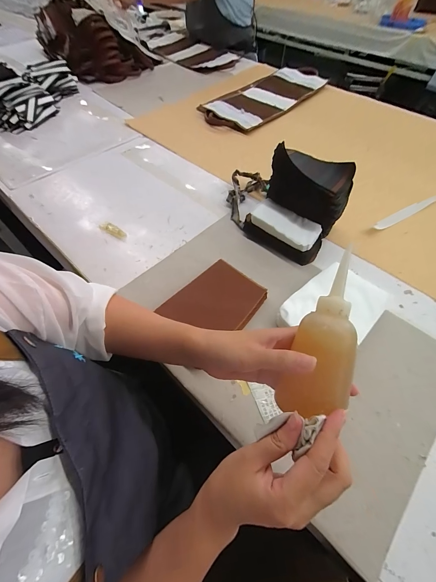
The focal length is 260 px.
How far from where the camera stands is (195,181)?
0.75 m

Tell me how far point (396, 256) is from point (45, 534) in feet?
2.28

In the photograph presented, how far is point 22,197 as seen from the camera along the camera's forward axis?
2.190ft

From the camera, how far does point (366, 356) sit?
436 millimetres

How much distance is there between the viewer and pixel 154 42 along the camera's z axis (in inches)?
55.01

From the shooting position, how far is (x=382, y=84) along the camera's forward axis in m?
1.70

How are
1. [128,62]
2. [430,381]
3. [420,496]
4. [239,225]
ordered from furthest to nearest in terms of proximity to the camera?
[128,62] → [239,225] → [430,381] → [420,496]

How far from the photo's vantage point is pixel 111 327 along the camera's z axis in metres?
0.34

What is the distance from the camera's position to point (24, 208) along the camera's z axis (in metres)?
0.64

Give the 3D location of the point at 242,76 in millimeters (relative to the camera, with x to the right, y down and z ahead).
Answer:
(106, -923, 1103)

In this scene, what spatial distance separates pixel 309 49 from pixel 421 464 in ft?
8.34

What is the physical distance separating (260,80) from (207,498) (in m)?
1.40

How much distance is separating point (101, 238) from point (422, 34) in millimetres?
2115

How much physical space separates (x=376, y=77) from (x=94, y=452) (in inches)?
94.93

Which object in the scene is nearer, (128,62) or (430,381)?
(430,381)

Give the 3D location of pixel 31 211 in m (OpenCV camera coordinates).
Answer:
(-0.463, -0.198, 0.636)

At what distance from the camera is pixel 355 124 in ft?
2.91

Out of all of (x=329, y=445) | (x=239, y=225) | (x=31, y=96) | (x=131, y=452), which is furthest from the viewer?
(x=31, y=96)

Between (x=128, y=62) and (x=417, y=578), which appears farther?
(x=128, y=62)

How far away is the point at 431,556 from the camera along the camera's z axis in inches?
12.17

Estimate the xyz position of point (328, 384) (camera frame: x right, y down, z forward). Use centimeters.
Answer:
(9.8, 8.3, 22.7)

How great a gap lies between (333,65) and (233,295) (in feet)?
7.16
